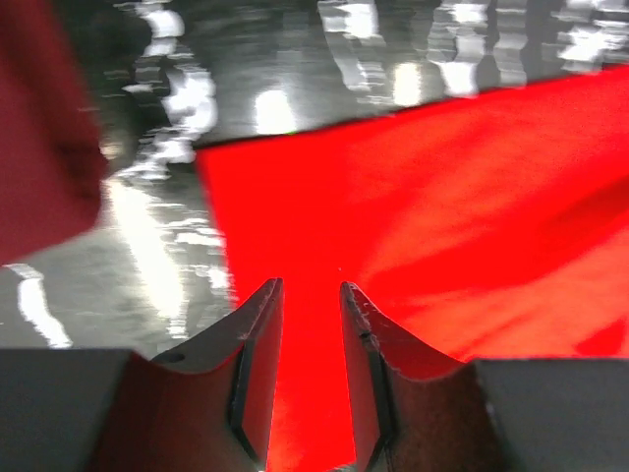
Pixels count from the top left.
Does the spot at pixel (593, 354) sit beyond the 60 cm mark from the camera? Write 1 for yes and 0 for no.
0
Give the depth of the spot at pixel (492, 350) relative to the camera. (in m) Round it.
0.35 m
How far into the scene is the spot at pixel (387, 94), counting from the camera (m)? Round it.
0.21 m
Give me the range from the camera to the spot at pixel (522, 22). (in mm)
220 mm
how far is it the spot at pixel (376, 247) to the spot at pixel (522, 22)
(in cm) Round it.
16 cm
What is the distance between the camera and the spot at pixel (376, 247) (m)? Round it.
0.25 m
